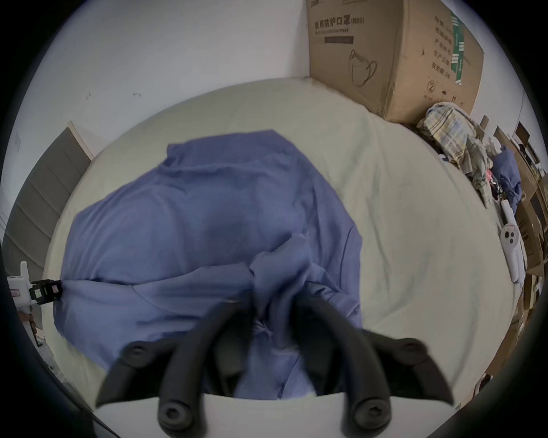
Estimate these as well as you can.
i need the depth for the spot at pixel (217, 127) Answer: about 0.313 m
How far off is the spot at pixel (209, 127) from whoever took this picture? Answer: about 0.318 m
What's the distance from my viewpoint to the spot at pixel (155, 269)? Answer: about 0.187 m
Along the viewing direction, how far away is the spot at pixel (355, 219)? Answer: about 0.162 m
